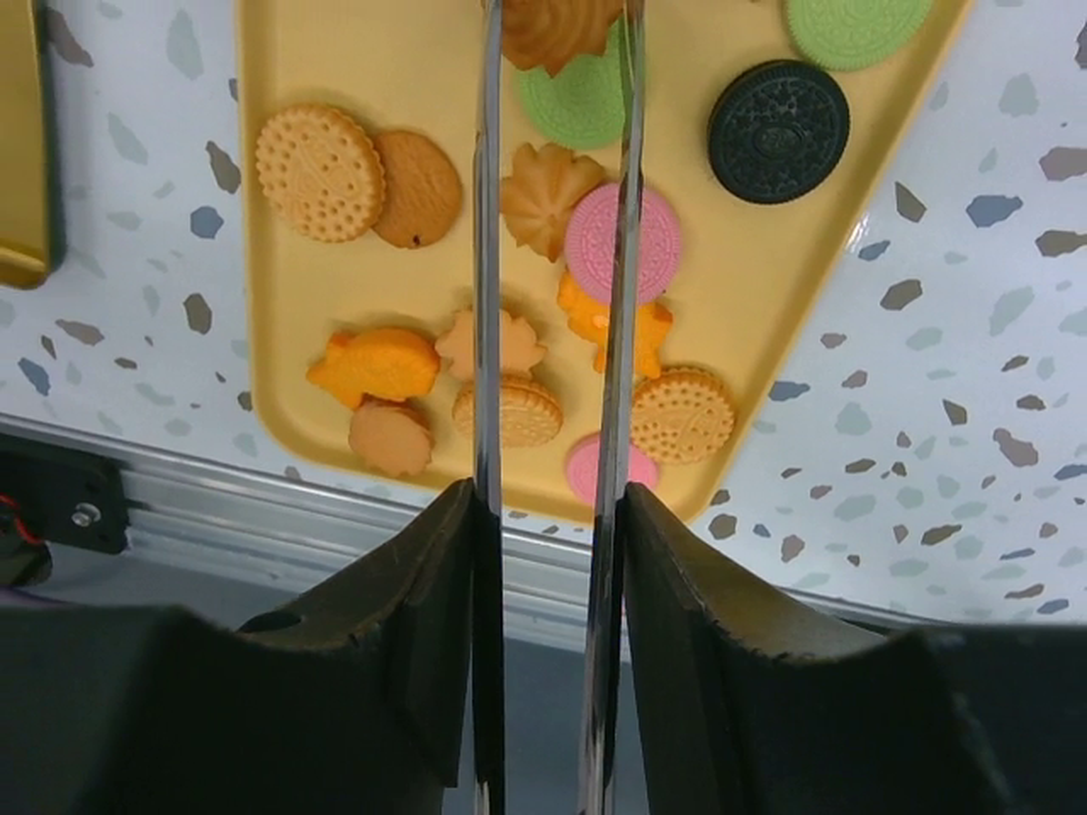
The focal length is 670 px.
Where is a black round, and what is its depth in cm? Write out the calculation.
Pixel: (778, 123)
Opposite edges: (778, 60), (778, 202)
Span in the image = 202 − 60 = 142 px
Real span ≈ 4.5 cm
Distance = focal length × real span ÷ span in the image = 670 × 4.5 ÷ 142 = 21.2 cm
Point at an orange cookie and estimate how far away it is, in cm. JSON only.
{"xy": [318, 165], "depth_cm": 23.3}
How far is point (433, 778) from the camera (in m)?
0.091
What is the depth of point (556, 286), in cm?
27.1
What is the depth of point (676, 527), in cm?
11.4
